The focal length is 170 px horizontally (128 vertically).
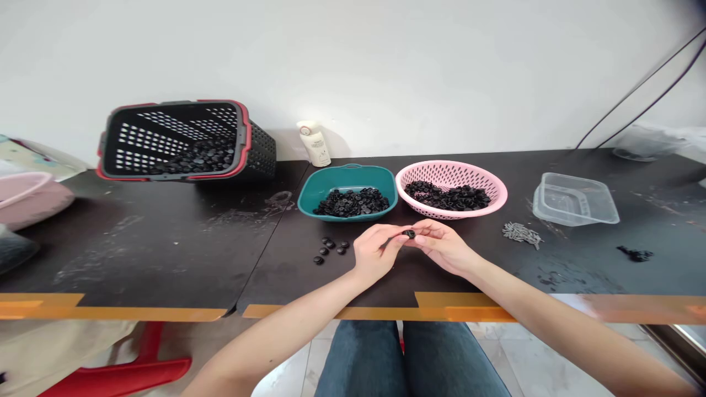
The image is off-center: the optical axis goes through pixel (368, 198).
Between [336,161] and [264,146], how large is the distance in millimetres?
239

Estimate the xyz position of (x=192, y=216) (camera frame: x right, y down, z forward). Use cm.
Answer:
(-48.1, 6.4, 47.8)

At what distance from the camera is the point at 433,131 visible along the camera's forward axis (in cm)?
58.4

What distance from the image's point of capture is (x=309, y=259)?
349mm

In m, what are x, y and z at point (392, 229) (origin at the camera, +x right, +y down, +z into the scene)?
(0.035, 0.058, 0.250)

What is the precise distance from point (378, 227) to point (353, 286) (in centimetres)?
12.1

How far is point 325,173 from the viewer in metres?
0.464

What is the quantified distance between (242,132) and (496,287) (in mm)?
617

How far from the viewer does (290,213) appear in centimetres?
45.2

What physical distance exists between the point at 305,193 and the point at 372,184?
18.2 cm

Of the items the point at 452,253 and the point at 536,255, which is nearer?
the point at 452,253

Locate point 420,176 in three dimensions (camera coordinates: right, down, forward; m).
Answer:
(0.147, -0.083, 0.495)

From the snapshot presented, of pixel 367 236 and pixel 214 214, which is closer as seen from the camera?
pixel 367 236

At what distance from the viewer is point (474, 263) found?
0.250 m

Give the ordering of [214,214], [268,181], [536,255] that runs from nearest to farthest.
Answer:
[536,255] → [214,214] → [268,181]

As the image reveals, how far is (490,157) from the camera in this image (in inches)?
22.50

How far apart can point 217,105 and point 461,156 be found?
70.4cm

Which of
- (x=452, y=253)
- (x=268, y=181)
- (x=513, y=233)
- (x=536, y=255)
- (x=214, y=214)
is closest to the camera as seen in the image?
(x=452, y=253)

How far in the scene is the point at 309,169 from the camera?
2.037 ft

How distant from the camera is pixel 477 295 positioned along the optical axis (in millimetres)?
290

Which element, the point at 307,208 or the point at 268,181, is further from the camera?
the point at 268,181

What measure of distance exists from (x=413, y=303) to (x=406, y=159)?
1.831ft

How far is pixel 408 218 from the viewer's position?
51.6 centimetres
